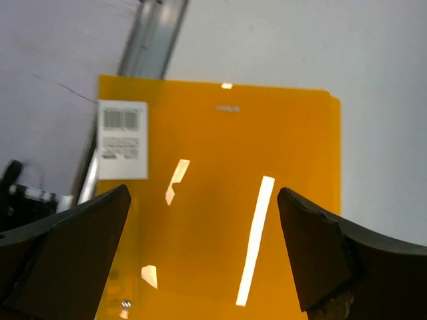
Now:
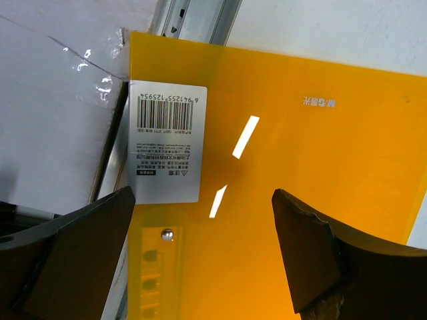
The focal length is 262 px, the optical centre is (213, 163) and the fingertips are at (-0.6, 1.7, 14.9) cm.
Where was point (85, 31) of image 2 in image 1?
[75, 77]
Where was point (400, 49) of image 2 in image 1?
[286, 75]
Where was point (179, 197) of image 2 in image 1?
[133, 174]
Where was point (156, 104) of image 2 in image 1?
[114, 113]
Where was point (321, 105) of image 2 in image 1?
[230, 110]
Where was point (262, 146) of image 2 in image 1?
[190, 140]
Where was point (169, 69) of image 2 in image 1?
[122, 93]
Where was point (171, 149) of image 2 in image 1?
[126, 141]
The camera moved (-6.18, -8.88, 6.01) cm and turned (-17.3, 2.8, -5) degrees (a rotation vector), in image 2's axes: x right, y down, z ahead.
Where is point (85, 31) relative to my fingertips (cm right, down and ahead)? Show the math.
In image 1: (75, 77)
Lens distortion: small
Without the rotation = (75, 77) rotated by (17.3, -2.8, 5) degrees = (45, -44)
Disparity in y = -44 − 31 = -75 px
Pixels from centre = -44 − 163 = -207 px
Depth = (focal length × move down − pixels from centre × move ahead) / disparity = (262 × (-8.88) − (-207) × 6.01) / (-75) = (-2326.56 − (-1244.07)) / (-75) = -1082.49 / (-75) = 14.4 cm
Right of the camera ≈ -7.2 cm
Down from the camera ≈ -7.4 cm
Offset = (right, down, depth) − fingertips = (-7.2, -7.4, 14.4) − (-0.6, 1.7, 14.9) = (-6.6, -9.1, -0.5) cm
Between the fingers? no
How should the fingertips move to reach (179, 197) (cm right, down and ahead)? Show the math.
In image 1: (133, 174)
Lens distortion: small
Without the rotation = (133, 174) rotated by (17.3, -2.8, 5) degrees = (118, 85)
Disparity in y = 85 − 197 = -112 px
Pixels from centre = 85 − 163 = -78 px
Depth = (focal length × move down − pixels from centre × move ahead) / disparity = (262 × (-8.88) − (-78) × 6.01) / (-112) = (-2326.56 − (-468.78)) / (-112) = -1857.78 / (-112) = 16.6 cm
Right of the camera = (x − centre x) × depth / focal length = (179 − 213) × 16.6 / 262 = -2.2 cm
Down from the camera = (y − centre y) × depth / focal length = (197 − 163) × 16.6 / 262 = 2.2 cm
Offset = (right, down, depth) − fingertips = (-2.2, 2.2, 16.6) − (-0.6, 1.7, 14.9) = (-1.6, 0.5, 1.7) cm
Between the fingers? maybe
